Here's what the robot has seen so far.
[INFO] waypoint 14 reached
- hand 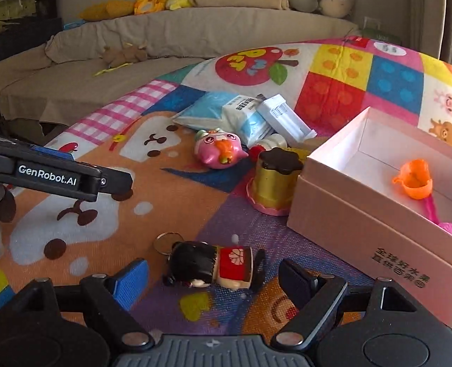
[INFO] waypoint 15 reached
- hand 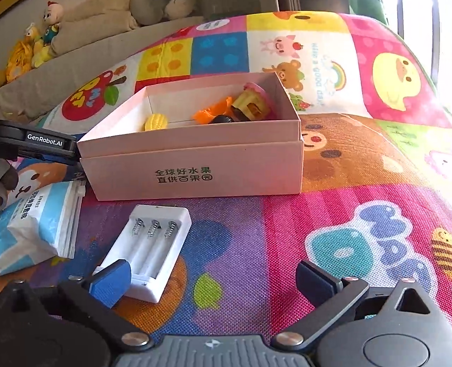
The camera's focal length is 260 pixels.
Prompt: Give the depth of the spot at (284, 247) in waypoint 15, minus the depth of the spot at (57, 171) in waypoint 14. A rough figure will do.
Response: 6 centimeters

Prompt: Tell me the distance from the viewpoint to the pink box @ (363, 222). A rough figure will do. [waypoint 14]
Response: 16 centimeters

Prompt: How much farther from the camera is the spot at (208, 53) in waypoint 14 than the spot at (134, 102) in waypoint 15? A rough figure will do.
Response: 80 centimeters

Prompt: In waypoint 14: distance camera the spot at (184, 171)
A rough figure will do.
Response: 27 centimeters

